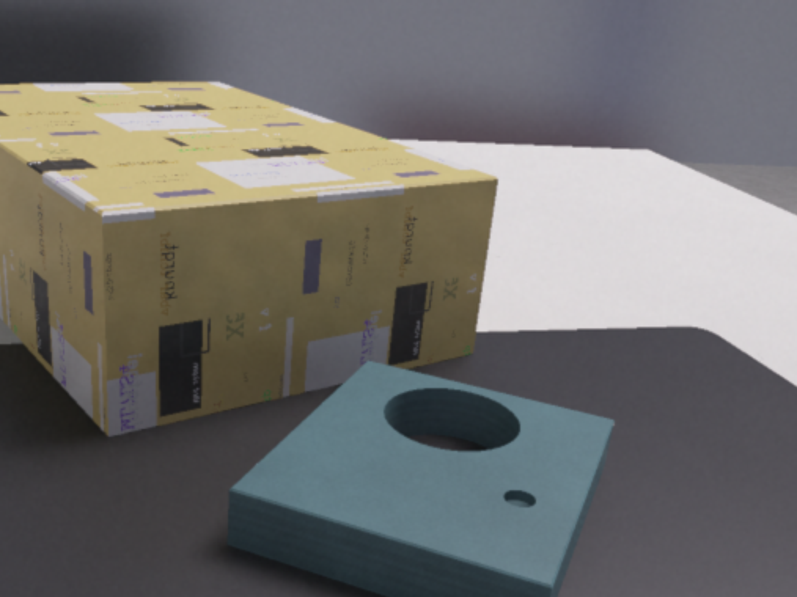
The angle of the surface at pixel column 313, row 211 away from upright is 0°.
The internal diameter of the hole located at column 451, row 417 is 3.9 cm.
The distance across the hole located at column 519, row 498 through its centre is 0.8 cm.
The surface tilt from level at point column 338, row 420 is 0°.
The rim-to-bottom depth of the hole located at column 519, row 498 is 0.3 cm.
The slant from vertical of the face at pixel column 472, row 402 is 1°.
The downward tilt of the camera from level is 20°.
